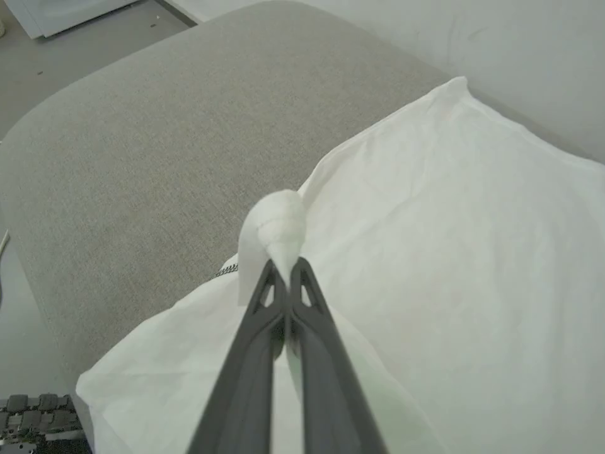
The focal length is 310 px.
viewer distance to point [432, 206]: 23.9 cm
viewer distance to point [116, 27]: 120.3 cm
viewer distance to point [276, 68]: 35.7 cm
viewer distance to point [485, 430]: 16.8 cm
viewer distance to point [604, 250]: 22.4 cm
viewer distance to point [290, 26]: 42.0 cm
